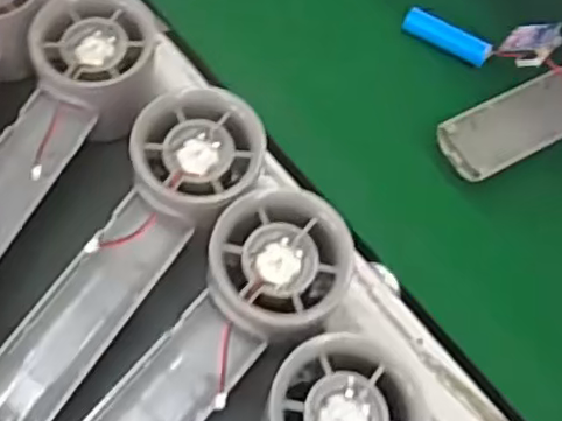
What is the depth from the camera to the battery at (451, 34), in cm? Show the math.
Edges: (404, 17), (488, 58)
Actual size across the line of sight ~ 5.5 cm
Size in pixels = sqrt((488 - 404)**2 + (58 - 17)**2) = 93 px
Focal length ~ 750 px
Distance = focal length * actual size / size in pixels = 750 * 5.5 / 93 = 44.4 cm
